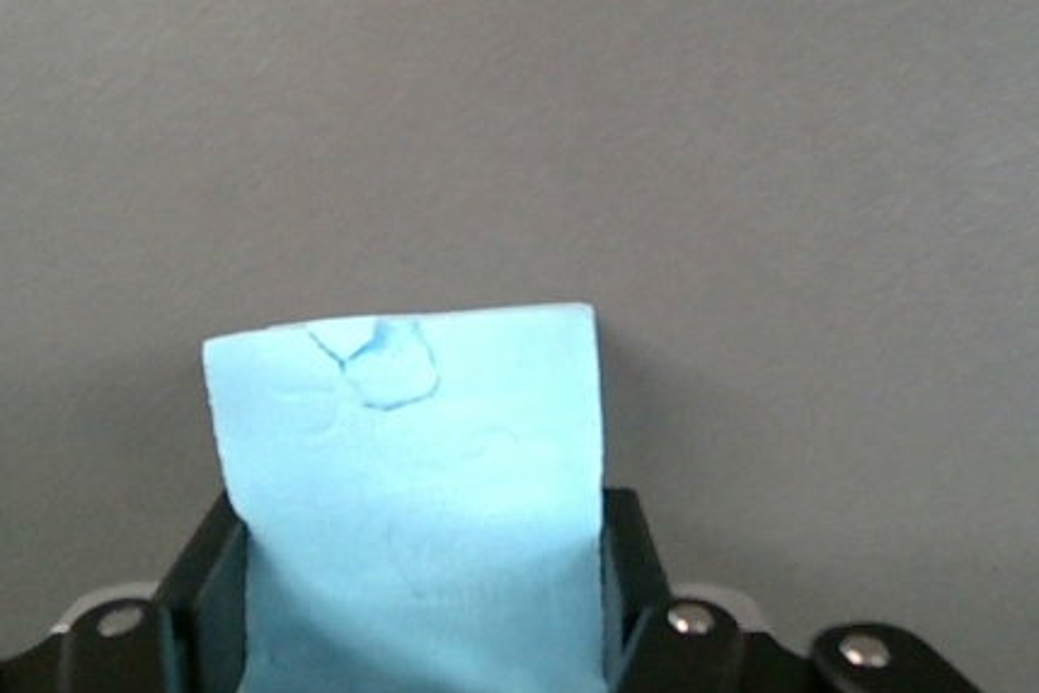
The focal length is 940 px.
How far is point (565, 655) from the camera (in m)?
0.147
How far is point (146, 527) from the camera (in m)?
0.197
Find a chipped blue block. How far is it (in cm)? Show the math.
Pixel: (412, 456)
Endpoints: (251, 530), (599, 508)
Apparent size = √((599 − 251)² + (530 − 508)²) = 349 px
Physical size ≈ 5.4 cm
Depth = focal length × physical size / apparent size = 940 × 5.4 / 349 = 14.5 cm
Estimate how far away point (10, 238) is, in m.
0.203
